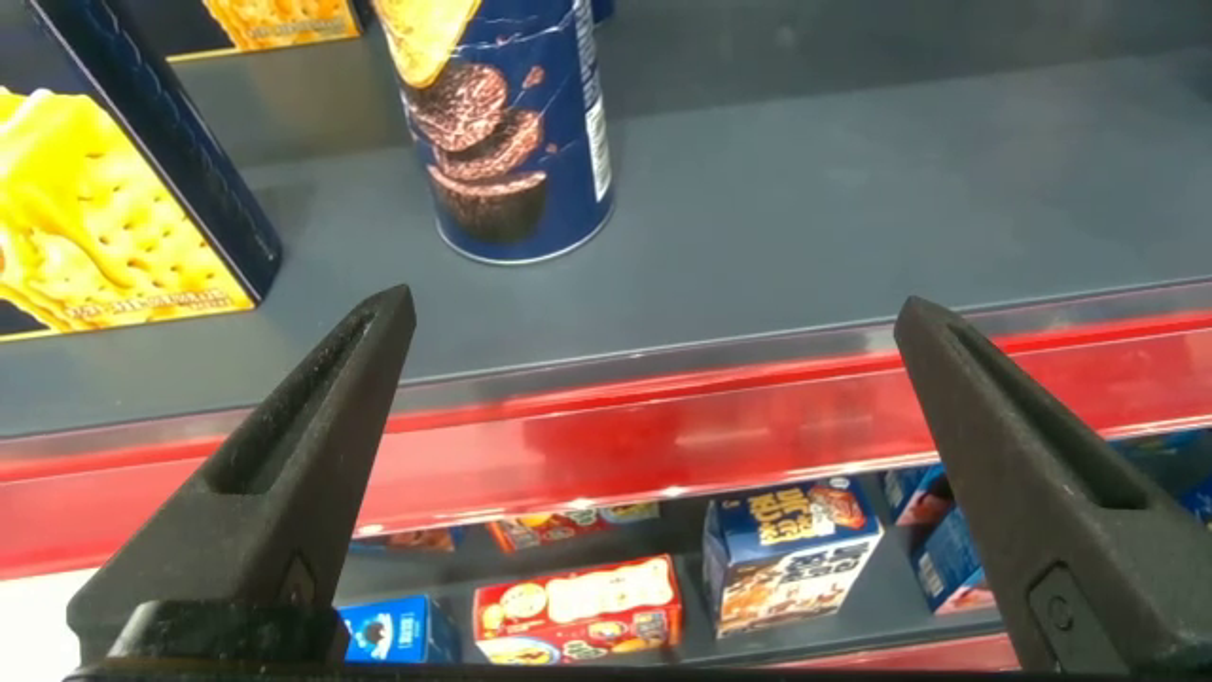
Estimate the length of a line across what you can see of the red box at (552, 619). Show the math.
Real size ≈ 15.1 cm
Edge pixels: (474, 633), (679, 598)
Size in pixels = √((679 - 474)² + (633 - 598)²) = 208 px
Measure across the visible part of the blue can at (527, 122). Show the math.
Real size ≈ 5.8 cm
Edge pixels: (414, 136), (602, 113)
Size in pixels = √((602 - 414)² + (136 - 113)²) = 189 px
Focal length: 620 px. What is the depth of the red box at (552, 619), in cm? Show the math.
Distance = focal length · real size / size in pixels = 620 · 15.1 / 208 = 45.0 cm
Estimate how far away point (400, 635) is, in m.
0.445
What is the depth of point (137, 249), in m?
0.190
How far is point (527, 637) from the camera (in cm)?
44.9
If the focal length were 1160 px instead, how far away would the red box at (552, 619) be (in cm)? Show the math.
Distance = focal length · real size / size in pixels = 1160 · 15.1 / 208 = 84.2 cm
